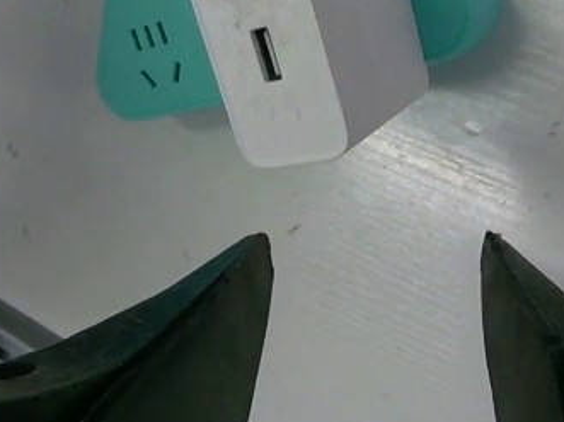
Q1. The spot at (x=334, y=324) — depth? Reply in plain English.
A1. The photo places the spot at (x=334, y=324) at a depth of 265 millimetres.

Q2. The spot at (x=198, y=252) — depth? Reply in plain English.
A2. The photo places the spot at (x=198, y=252) at a depth of 298 millimetres.

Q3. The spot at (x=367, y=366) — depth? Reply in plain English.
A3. The photo places the spot at (x=367, y=366) at a depth of 261 millimetres.

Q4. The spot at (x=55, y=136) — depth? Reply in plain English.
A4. The photo places the spot at (x=55, y=136) at a depth of 334 millimetres.

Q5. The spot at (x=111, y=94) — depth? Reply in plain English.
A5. The photo places the spot at (x=111, y=94) at a depth of 266 millimetres.

